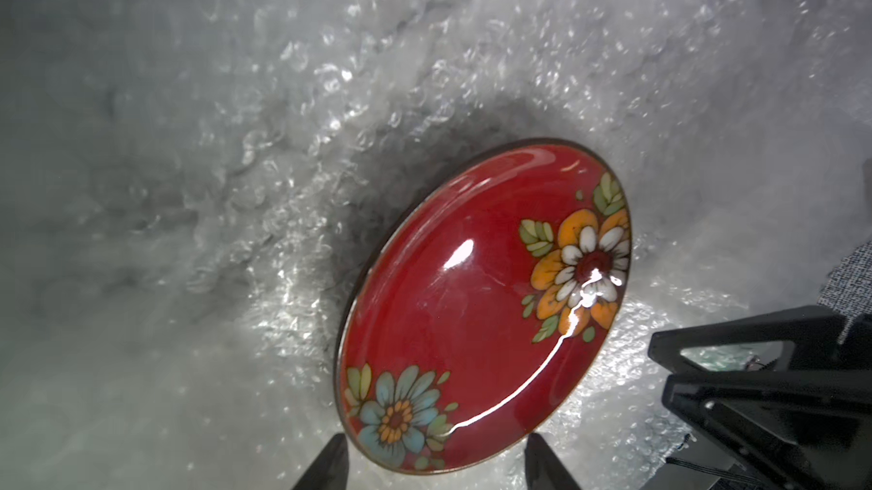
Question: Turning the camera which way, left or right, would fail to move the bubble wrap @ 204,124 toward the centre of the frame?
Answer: right

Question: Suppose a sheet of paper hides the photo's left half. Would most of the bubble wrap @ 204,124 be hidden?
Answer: yes

